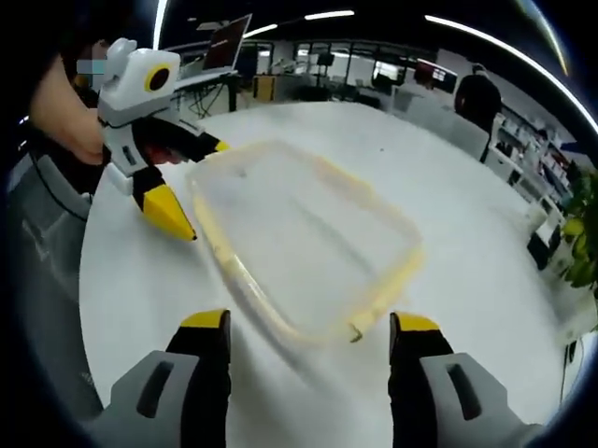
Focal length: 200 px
**How far do you reckon the surface at (x=293, y=78) is from the surface at (x=287, y=347)? Report lengths in centimetres.**
about 558.0 centimeters

**distance from camera to the surface at (x=287, y=347)? Report lengths in centimetres.**
about 12.0 centimeters

**Depth reading at the surface at (x=293, y=78)? Report lengths in centimetres.**
about 407.5 centimeters

**Measure how far the surface at (x=237, y=215) and the surface at (x=291, y=219) are from each other. Report lengths in centimetres.**
about 6.0 centimeters

**Find which of the surface at (x=173, y=84) and the surface at (x=304, y=207) lies farther from the camera.**
the surface at (x=304, y=207)

**The surface at (x=198, y=127) — depth? Report lengths in centimetres.**
about 16.9 centimeters

**Kindly provide the distance between the surface at (x=173, y=84) and the surface at (x=198, y=127). Report lengths in centimetres.**
about 6.0 centimeters

